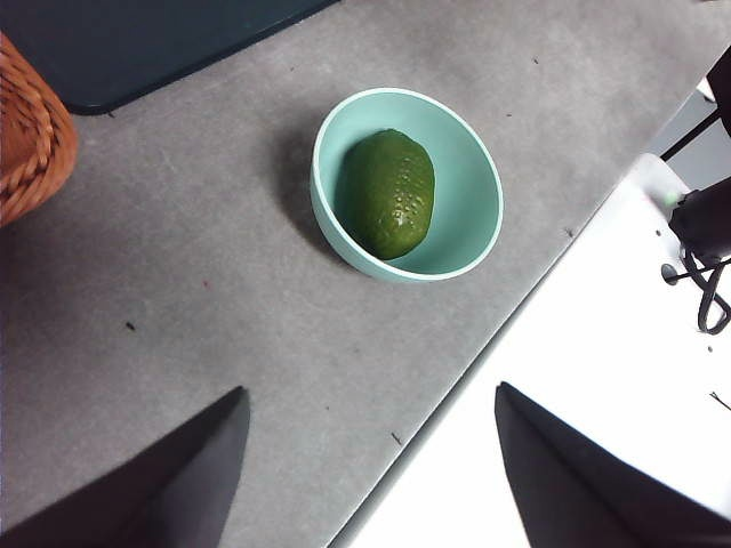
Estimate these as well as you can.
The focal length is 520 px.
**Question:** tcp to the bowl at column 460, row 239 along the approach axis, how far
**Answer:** ~8.2 inches.

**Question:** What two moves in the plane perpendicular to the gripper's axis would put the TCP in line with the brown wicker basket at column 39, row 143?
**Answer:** 5.5 inches to the left, 1.8 inches up.

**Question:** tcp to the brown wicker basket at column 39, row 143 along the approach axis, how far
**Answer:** ~4.6 inches.

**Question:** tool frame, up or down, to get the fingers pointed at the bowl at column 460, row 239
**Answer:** Down.

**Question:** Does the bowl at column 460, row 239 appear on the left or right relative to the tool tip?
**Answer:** Right.

